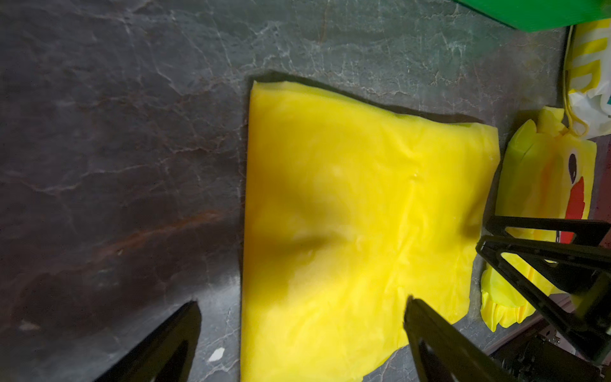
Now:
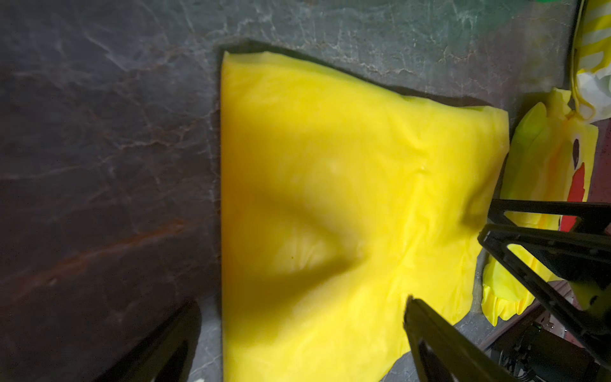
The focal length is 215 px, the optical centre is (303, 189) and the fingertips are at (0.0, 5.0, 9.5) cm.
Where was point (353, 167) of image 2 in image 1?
[353, 172]
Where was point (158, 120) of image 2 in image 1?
[202, 132]
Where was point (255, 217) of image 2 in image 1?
[272, 210]
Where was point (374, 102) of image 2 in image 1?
[371, 120]
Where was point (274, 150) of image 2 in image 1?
[289, 156]
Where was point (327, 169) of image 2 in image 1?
[331, 172]
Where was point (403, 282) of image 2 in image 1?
[399, 277]
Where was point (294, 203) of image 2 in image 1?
[304, 199]
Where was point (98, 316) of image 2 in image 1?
[149, 283]
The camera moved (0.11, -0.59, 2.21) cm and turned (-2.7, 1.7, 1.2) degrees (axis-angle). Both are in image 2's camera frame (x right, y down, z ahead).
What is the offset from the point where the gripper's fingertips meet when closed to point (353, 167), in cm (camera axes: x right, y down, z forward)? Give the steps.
In image 1: (353, 172)
Lens distortion: small
Corrected for the turn = (353, 172) rotated by (2.7, -1.7, -1.2) degrees = (346, 161)
Disparity in x = 346 - 353 = -7 px, too small to triangulate
Estimated depth: about 11.0 cm
Right of the camera = (x - centre x) * depth / focal length = (353 - 303) * 11.0 / 215 = 2.6 cm
Down from the camera = (y - centre y) * depth / focal length = (167 - 189) * 11.0 / 215 = -1.1 cm
From the fingertips = (right, down, depth) - fingertips = (2.6, -1.1, 11.0) - (0.0, 5.0, 9.5) = (2.6, -6.1, 1.5) cm
Between the fingers? no
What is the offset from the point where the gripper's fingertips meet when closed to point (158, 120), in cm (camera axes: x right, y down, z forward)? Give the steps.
In image 1: (202, 132)
Lens distortion: small
Corrected for the turn = (202, 132) rotated by (2.7, -1.7, -1.2) degrees = (191, 122)
Disparity in x = 191 - 158 = 33 px
Pixels from centre = 191 - 303 = -112 px
Depth = (focal length * move right - pixels from centre * move ahead) / disparity = (215 * 0.11 - (-112) * 2.21) / 33 = (23.65 - (-247.52)) / 33 = 271.17 / 33 = 8.2 cm
Right of the camera = (x - centre x) * depth / focal length = (158 - 303) * 8.2 / 215 = -5.5 cm
Down from the camera = (y - centre y) * depth / focal length = (120 - 189) * 8.2 / 215 = -2.6 cm
From the fingertips = (right, down, depth) - fingertips = (-5.5, -2.6, 8.2) - (0.0, 5.0, 9.5) = (-5.5, -7.6, -1.3) cm
Between the fingers? no
